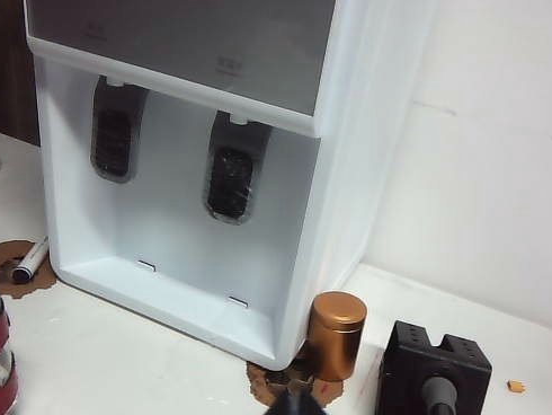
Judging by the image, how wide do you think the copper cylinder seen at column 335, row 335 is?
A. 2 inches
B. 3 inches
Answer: A. 2 inches
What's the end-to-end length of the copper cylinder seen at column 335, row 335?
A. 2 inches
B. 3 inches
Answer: B. 3 inches
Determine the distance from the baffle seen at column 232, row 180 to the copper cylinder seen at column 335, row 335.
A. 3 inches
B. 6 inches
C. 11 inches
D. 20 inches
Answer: B. 6 inches
